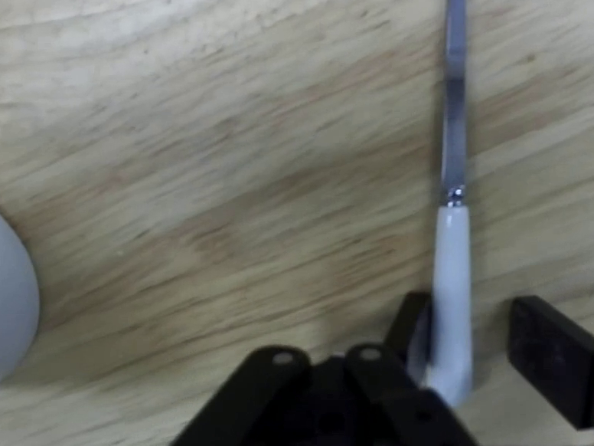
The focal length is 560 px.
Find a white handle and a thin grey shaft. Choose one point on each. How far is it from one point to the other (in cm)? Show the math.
White handle: at (449, 315), depth ≈ 15.6 cm
Thin grey shaft: at (452, 139), depth ≈ 15.0 cm
Offset across the image ≈ 4.8 cm
Depth offset = 15.6 - 15.0 = 0.6 cm
Distance = √(offset across the image² + depth offset²) = √(4.8² + 0.6²) = 4.8 cm
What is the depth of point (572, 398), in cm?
10.2
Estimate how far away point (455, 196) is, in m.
0.154
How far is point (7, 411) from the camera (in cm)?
17.7
